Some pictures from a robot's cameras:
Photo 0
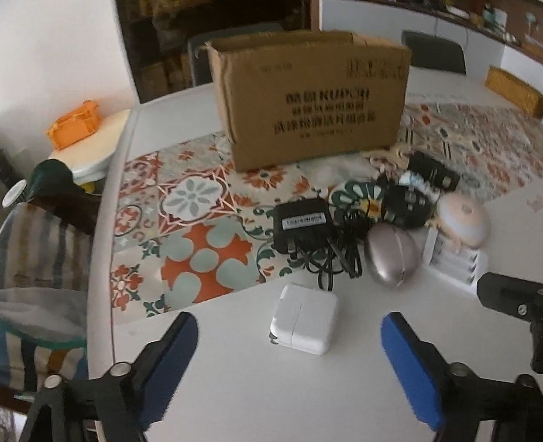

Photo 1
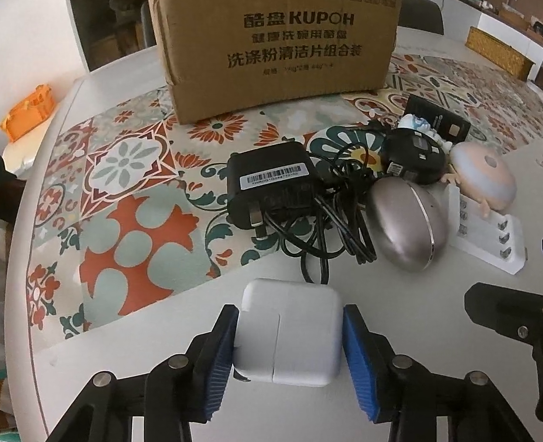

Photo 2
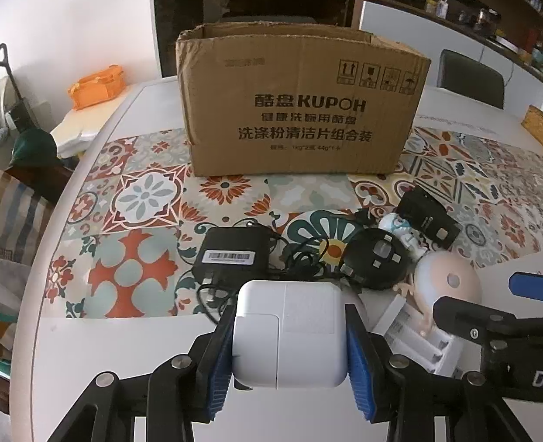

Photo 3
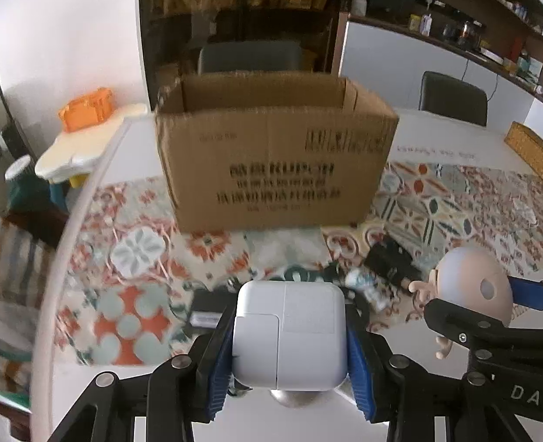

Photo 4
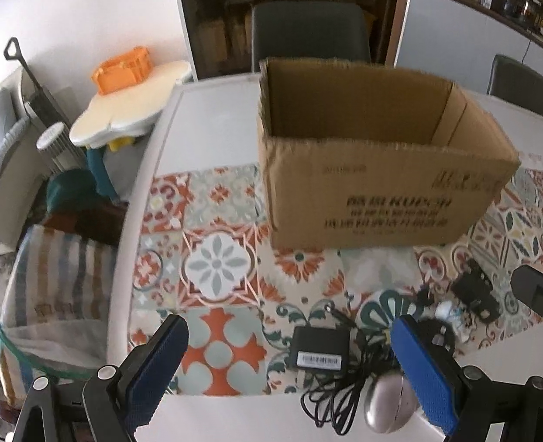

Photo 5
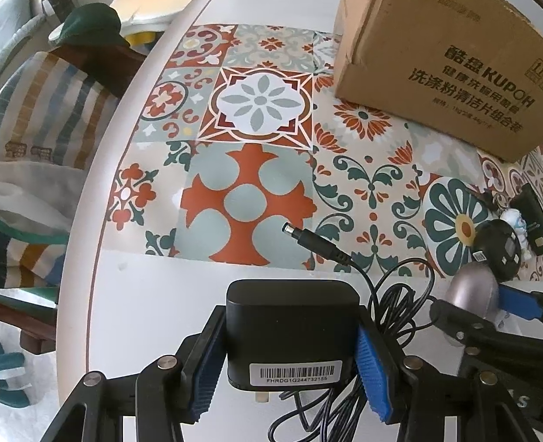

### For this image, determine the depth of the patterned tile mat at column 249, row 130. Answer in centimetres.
roughly 20.5 centimeters

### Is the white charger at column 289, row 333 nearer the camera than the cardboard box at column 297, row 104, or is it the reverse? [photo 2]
the white charger

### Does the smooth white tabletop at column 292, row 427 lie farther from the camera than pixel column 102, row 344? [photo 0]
no

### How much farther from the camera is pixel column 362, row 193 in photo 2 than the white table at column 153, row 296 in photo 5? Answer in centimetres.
12.3 centimeters

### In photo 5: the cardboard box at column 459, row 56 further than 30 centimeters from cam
no

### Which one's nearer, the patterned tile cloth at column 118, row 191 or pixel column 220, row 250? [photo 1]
pixel column 220, row 250

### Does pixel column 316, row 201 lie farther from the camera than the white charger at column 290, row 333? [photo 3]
yes

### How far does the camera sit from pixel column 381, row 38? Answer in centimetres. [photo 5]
roughly 14.6 centimeters

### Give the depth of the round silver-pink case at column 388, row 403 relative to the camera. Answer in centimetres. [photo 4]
roughly 17.6 centimeters

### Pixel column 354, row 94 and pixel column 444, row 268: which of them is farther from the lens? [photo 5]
pixel column 354, row 94

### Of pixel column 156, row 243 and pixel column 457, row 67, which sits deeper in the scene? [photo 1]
pixel column 457, row 67

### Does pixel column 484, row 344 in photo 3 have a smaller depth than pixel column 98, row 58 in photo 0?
yes

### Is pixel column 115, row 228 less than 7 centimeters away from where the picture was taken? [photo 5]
no

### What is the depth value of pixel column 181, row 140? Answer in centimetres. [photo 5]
roughly 19.8 centimeters

